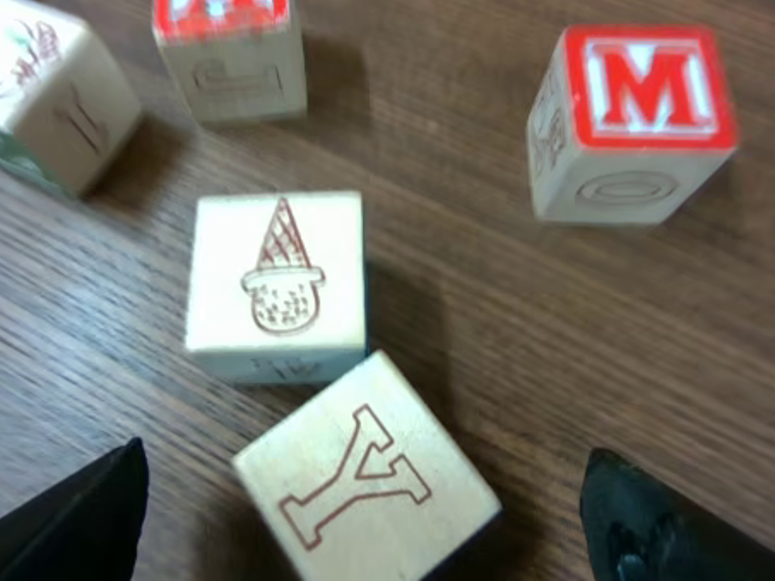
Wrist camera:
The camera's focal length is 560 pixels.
Could you estimate how far the pale cube near (x=276, y=293) is from the camera? Tell me briefly. Answer: The pale cube near (x=276, y=293) is at a depth of 101 mm.
The pale cube near (x=276, y=293) width? Tell me briefly. Answer: The width of the pale cube near (x=276, y=293) is 32 mm.
